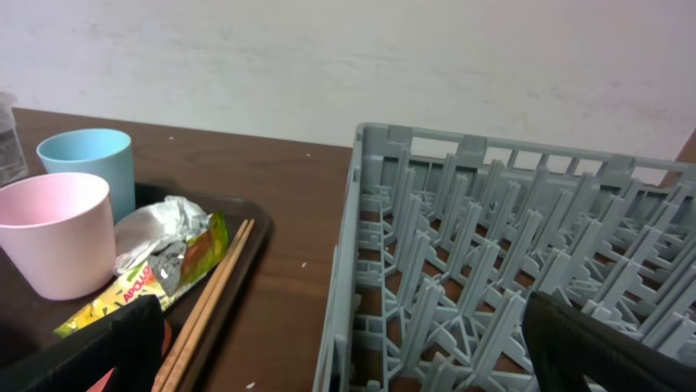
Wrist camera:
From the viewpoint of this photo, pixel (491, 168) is 42.0 cm away.
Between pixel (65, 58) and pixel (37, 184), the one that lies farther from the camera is pixel (65, 58).
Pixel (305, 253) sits 36.7 cm from the camera.
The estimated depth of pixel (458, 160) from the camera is 43.2 cm.
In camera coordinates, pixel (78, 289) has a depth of 27.2 cm.
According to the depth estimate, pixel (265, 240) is 37.8 cm from the camera.
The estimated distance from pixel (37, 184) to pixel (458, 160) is 41.3 cm.
